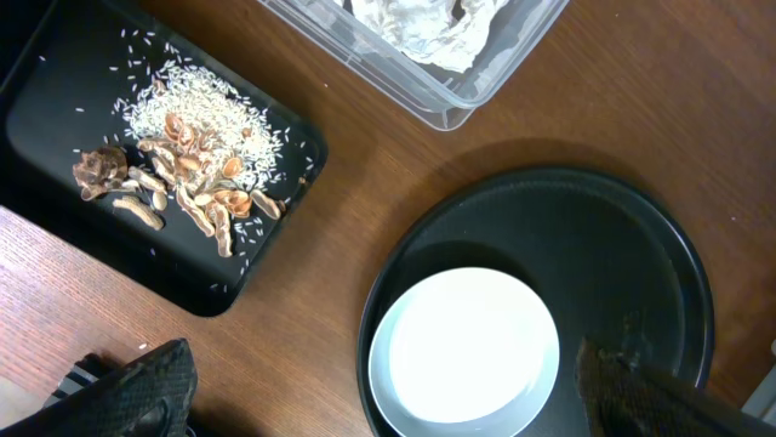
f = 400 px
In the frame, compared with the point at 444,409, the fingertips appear higher.
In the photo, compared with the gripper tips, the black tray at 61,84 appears higher.
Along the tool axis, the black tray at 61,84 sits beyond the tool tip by 273 millimetres.
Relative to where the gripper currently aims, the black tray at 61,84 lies 277 millimetres left and 30 millimetres up.
